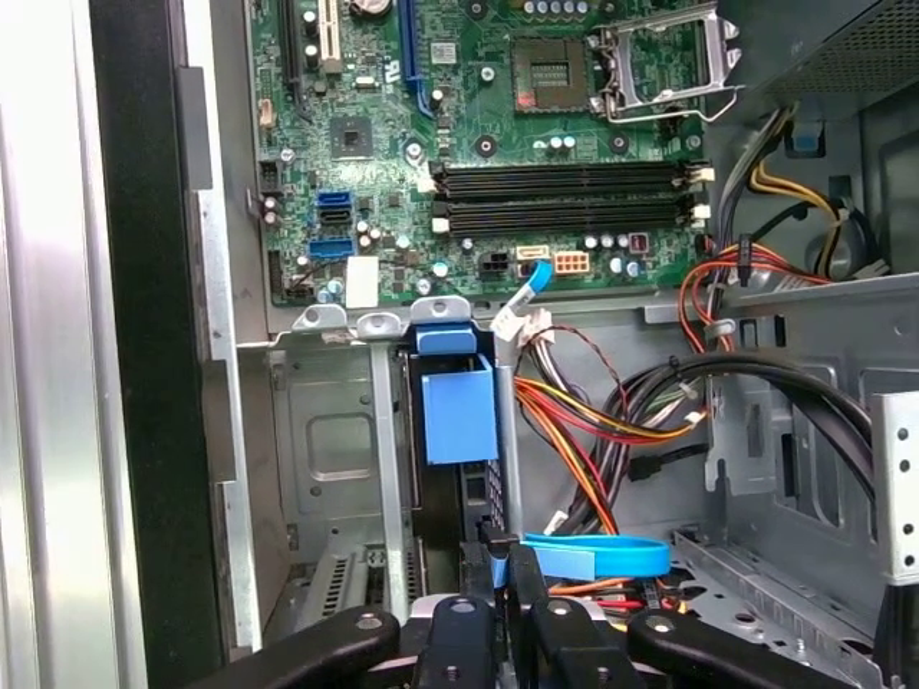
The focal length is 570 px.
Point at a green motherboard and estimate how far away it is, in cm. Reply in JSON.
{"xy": [435, 144], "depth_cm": 30.8}
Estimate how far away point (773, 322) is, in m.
0.279
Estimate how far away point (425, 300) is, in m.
0.165
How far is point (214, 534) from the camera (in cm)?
14.7
